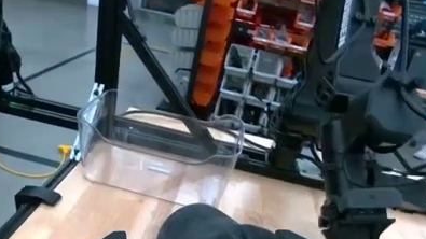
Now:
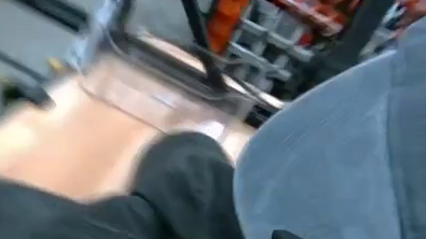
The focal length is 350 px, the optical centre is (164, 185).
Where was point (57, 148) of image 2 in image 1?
[70, 238]
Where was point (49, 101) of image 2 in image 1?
[56, 197]
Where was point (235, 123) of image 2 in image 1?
[229, 173]
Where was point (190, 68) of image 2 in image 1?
[178, 132]
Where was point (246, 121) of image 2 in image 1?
[239, 168]
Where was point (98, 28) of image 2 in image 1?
[88, 122]
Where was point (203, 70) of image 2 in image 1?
[190, 132]
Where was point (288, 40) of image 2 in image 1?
[272, 74]
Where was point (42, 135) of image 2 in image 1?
[55, 229]
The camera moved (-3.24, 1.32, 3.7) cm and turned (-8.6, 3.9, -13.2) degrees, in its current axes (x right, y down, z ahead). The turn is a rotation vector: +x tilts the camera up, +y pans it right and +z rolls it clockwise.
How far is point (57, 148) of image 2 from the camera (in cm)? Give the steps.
In image 1: (70, 238)
Lens distortion: small
Without the rotation = (70, 238) rotated by (8.6, -3.9, 13.2) degrees = (41, 160)
Disparity in x = 41 - 57 = -16 px
Pixels from centre = 41 - 164 = -123 px
Depth = (focal length * move right - pixels from centre * move ahead) / disparity = (350 * (-3.24) - (-123) * 3.7) / (-16) = (-1134 - (-455.1)) / (-16) = -678.9 / (-16) = 42.4 cm
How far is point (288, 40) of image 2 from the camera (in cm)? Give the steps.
In image 1: (272, 74)
Lens distortion: small
Without the rotation = (272, 74) rotated by (8.6, -3.9, 13.2) degrees = (281, 43)
Disparity in x = 281 - 288 = -7 px, too small to triangulate
Estimated depth ≈ 225.0 cm
